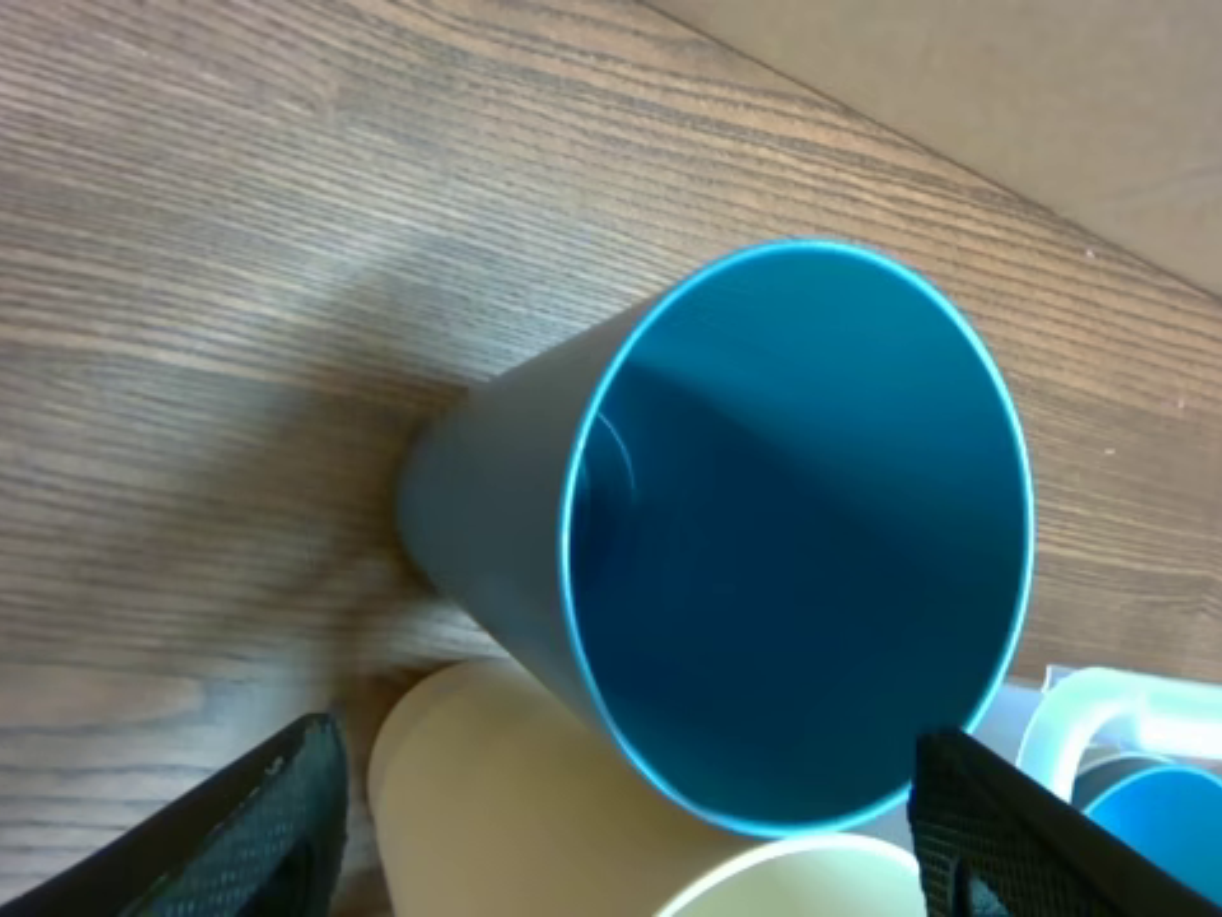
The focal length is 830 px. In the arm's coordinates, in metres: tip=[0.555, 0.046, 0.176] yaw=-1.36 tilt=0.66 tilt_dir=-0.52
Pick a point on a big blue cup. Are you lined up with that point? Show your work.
Big blue cup: pixel (719, 505)
Going straight down, the gripper lands at: (362, 576)
Error right in the image ≈ 0.081 m
Error up in the image ≈ 0.025 m
Image right, in the arm's axes = (cos(yaw), sin(yaw)) = (cos(-1.36), sin(-1.36)) = (0.209, -0.978)
Image up, in the arm's axes = (-sin(yaw), cos(yaw)) = (0.978, 0.209)
Move = error right × image right + error up × image up = 0.081 × (0.209, -0.978) + 0.025 × (0.978, 0.209) = (0.041, -0.074) m
New position = tip + move = (0.555, 0.046) + (0.041, -0.074) = (0.596, -0.028) m
Distance to move = √(0.041² + (-0.074)²) = 0.085 m
Lined up (within 0.02 m)? 0.085 ≥ 0.02, so no
